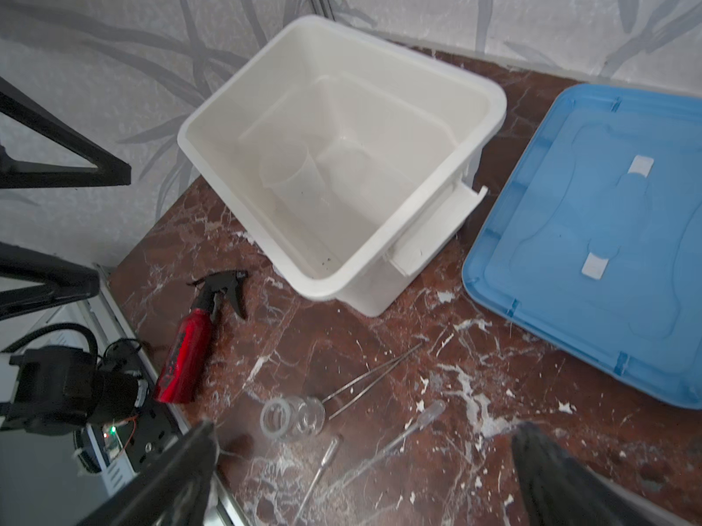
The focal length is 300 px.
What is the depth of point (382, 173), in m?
0.475
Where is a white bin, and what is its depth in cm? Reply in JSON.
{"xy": [346, 123], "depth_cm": 49.8}
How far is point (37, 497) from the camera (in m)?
0.432
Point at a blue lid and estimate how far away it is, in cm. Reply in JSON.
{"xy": [627, 250], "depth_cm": 32.8}
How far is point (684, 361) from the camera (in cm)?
27.9
